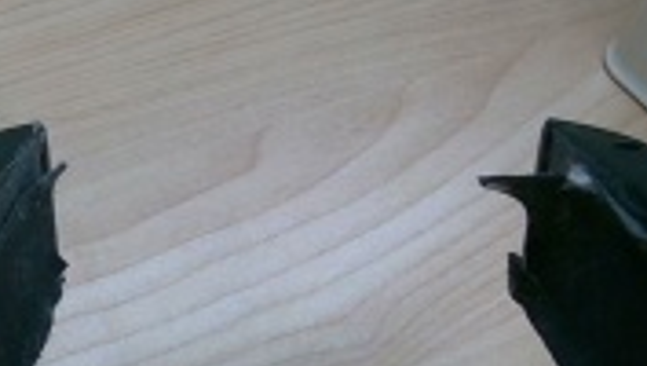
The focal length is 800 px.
So how far away from us is the point at x=367, y=338 in this picture? Round it. 8 in
In this picture, how far from the camera is the point at x=546, y=247? Round it. 4 in
Depth check: which is nearer the camera, the point at x=151, y=184 or the point at x=615, y=78? the point at x=151, y=184
The point at x=235, y=177 and the point at x=593, y=67: which one is nearer to the camera? the point at x=235, y=177
Estimate the camera's range to the point at x=118, y=23. Round it. 10 in
Any idea how far the point at x=593, y=67 is from the point at x=235, y=177? Round it. 5 in
Between the point at x=546, y=247 and the point at x=615, y=78, what's the distance? Round it. 8 in
